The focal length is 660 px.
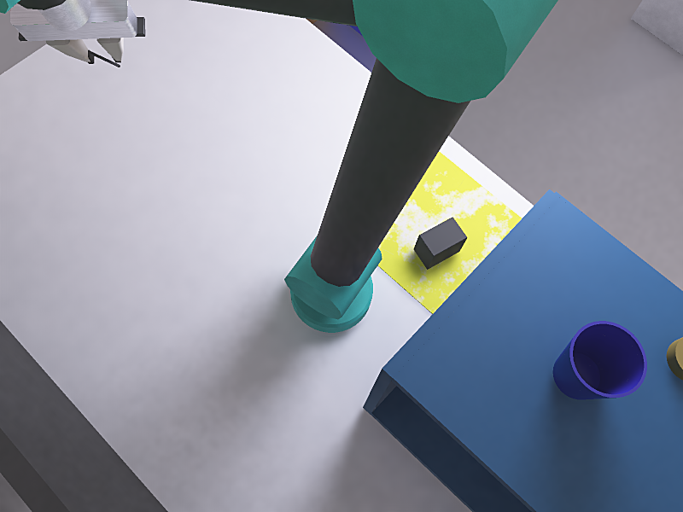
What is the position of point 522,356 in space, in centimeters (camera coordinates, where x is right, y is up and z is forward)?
(19.5, -10.8, 70.4)

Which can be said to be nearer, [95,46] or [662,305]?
[662,305]

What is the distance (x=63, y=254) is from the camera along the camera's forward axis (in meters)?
1.004

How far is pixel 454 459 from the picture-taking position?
901 mm

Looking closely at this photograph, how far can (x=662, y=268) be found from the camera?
1942 millimetres

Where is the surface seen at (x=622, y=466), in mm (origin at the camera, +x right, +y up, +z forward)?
(286, -214, 666)

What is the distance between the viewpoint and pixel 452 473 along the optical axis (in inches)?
35.22

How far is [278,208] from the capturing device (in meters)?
1.050

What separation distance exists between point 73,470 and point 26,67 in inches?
30.94

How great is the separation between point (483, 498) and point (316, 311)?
34.3cm

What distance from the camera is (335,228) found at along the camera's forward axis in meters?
0.683

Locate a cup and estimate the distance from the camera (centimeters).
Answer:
(601,363), 69.2 centimeters

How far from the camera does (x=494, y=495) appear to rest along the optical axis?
2.908ft

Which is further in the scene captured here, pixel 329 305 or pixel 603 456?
pixel 329 305

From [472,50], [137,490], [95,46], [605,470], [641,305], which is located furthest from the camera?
[95,46]

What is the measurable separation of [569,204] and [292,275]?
1.168 ft

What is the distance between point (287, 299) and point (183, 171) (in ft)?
0.915

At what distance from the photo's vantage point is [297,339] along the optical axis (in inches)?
38.27

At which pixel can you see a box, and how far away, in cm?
[440, 242], 97.5 cm
